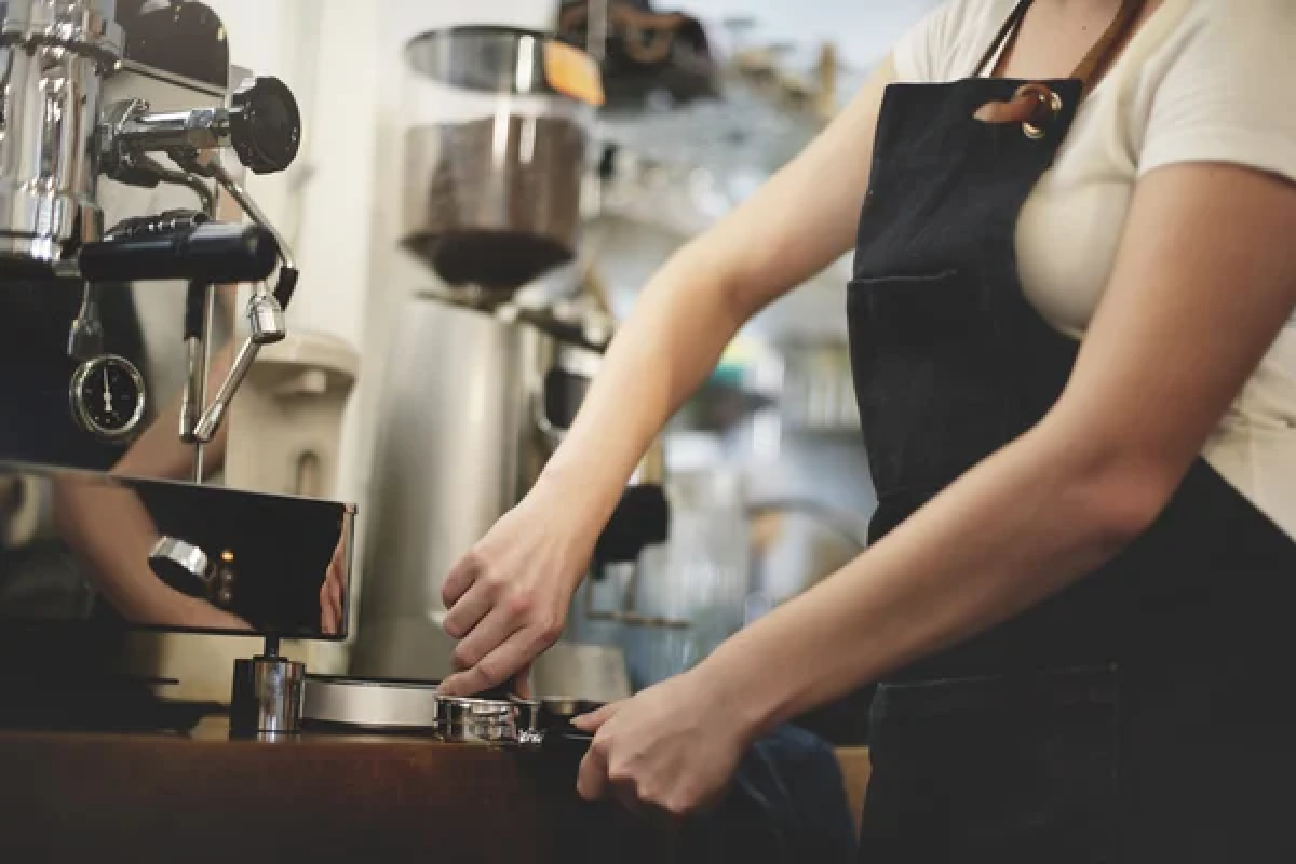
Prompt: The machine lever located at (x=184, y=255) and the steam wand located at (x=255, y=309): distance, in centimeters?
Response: 14.9

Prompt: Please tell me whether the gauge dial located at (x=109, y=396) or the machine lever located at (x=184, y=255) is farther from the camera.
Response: gauge dial

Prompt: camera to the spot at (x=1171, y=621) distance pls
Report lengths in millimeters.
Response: 1516

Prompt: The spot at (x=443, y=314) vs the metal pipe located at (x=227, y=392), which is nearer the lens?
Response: metal pipe located at (x=227, y=392)

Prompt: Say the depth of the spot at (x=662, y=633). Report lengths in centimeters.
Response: 249.9

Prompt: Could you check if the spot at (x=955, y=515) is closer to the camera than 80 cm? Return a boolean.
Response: false

